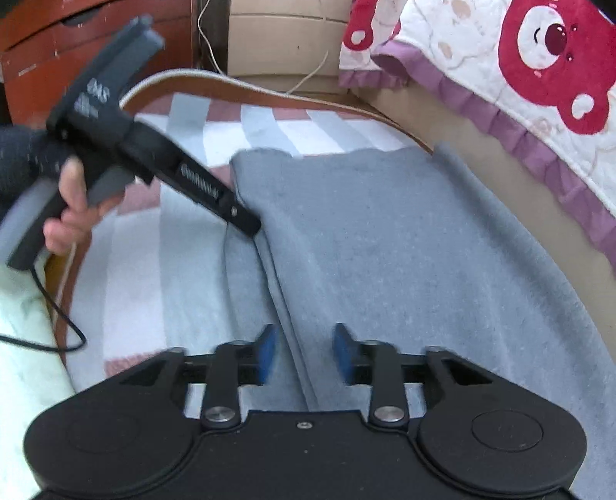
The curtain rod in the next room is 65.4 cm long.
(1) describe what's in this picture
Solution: A hand at the left holds a black gripper tool against a grey cloth on a striped surface, with bear-print fabric at the top right and black gripper jaws along the bottom.
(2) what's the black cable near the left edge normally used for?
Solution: A cable like that normally carries power or data to a device.
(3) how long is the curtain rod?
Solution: 65.4 cm
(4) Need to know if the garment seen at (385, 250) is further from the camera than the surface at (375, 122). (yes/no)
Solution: no
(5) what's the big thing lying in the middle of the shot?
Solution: grey cloth, looks like a garment
